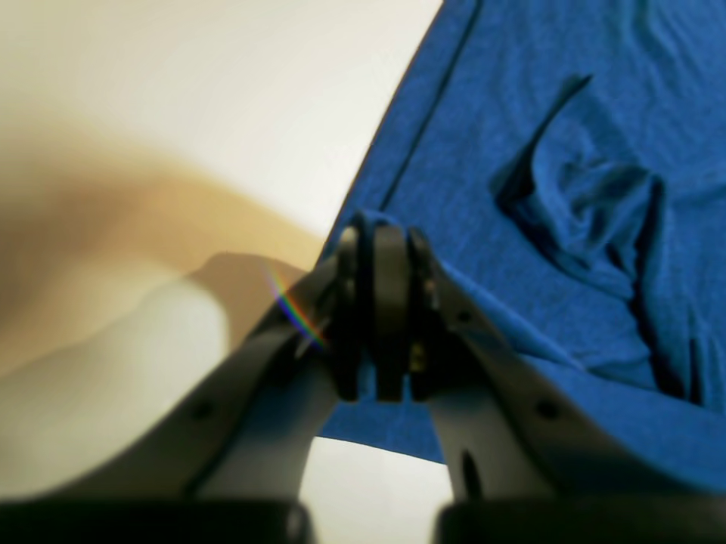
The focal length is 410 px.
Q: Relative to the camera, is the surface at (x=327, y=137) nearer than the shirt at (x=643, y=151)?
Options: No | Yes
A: Yes
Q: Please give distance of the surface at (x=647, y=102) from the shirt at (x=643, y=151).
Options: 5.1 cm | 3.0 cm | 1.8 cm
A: 3.0 cm
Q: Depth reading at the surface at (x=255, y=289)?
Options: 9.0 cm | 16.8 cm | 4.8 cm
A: 16.8 cm
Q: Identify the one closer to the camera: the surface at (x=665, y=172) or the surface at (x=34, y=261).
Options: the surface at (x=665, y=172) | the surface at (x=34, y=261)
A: the surface at (x=34, y=261)
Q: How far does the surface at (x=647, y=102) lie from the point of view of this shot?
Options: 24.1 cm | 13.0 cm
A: 24.1 cm
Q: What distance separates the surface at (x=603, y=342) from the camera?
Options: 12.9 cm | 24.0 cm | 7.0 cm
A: 24.0 cm
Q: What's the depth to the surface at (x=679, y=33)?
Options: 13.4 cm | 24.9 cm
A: 24.9 cm
